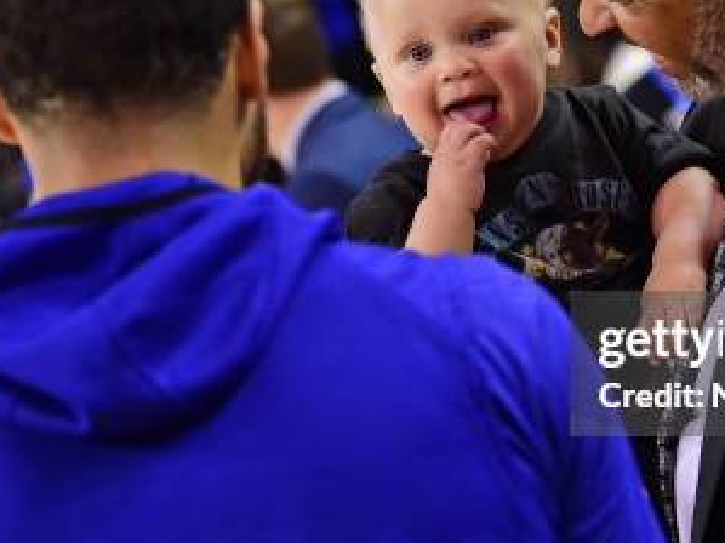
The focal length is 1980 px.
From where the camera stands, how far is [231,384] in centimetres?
152

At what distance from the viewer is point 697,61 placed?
220cm

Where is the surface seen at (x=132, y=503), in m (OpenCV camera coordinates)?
(-0.18, 0.18, 1.53)

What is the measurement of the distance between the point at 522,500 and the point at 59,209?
0.43 meters

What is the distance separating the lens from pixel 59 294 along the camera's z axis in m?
1.55

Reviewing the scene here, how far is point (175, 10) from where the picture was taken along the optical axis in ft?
5.07

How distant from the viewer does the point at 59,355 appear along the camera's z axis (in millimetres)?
1489

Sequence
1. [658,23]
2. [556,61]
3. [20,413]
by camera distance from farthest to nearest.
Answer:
[556,61] > [658,23] > [20,413]

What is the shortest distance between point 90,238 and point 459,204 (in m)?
0.83

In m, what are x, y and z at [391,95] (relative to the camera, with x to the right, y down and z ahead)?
(0.04, -0.23, 2.54)

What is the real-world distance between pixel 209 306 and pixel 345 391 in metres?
0.12

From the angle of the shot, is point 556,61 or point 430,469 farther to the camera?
point 556,61

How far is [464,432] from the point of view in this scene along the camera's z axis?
1.54 metres

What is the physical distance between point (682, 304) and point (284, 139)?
2.52 meters

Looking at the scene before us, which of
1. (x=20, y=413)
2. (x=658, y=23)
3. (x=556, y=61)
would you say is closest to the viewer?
(x=20, y=413)

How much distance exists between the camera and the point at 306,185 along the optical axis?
4.30 m

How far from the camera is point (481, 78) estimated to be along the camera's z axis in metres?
2.46

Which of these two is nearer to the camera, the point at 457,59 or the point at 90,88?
the point at 90,88

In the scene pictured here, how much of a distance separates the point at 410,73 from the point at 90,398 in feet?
3.59

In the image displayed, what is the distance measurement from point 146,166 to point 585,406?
0.41 meters

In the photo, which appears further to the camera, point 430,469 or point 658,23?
point 658,23

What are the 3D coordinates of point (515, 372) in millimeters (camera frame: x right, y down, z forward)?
(120, 79, 1558)

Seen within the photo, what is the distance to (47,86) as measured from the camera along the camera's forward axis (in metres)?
1.56
